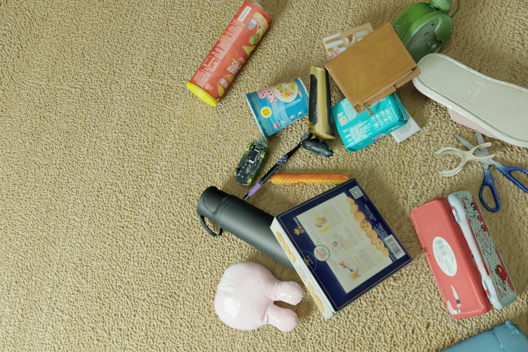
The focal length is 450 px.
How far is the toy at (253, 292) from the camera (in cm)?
79.9
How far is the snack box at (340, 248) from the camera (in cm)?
75.8
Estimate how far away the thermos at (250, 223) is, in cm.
82.6
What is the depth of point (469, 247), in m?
0.720
